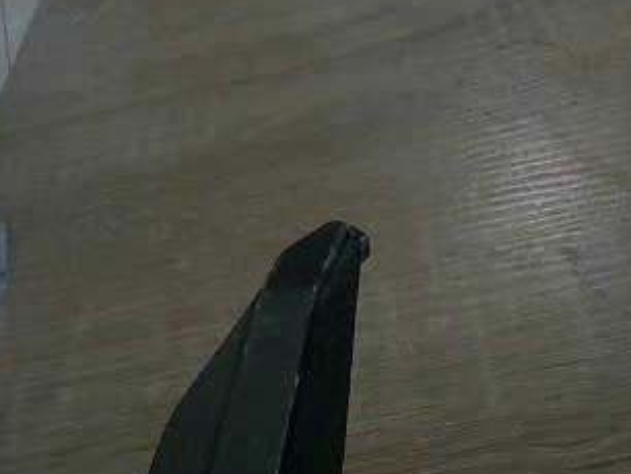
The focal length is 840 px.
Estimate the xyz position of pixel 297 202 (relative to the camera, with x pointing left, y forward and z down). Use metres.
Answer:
(0.005, 0.254, -0.010)

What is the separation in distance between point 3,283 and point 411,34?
153mm

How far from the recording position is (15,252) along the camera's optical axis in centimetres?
27.8

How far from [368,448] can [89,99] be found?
0.607 feet

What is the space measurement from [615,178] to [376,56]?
102 mm

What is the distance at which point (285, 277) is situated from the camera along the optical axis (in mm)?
93

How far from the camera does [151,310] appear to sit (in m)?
0.24

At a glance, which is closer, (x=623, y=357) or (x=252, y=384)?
(x=252, y=384)

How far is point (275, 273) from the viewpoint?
0.10m

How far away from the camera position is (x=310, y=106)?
28.2cm

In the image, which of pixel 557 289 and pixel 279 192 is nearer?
pixel 557 289

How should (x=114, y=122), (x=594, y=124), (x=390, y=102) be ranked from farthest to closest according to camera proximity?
(x=114, y=122)
(x=390, y=102)
(x=594, y=124)

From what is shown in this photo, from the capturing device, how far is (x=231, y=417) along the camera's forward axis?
76 mm

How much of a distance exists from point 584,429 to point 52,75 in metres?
0.25

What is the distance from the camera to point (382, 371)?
0.683 feet

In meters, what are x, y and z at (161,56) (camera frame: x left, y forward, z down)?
(0.058, 0.328, -0.069)

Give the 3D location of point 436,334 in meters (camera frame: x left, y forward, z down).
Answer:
(-0.030, 0.210, 0.024)

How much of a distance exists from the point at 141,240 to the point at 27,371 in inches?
1.85

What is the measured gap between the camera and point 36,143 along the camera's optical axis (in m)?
0.31

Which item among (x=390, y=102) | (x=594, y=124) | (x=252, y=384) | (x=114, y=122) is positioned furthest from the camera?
(x=114, y=122)

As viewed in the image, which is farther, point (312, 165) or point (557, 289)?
point (312, 165)

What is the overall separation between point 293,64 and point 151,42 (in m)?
0.07

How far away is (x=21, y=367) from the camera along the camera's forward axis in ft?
0.81
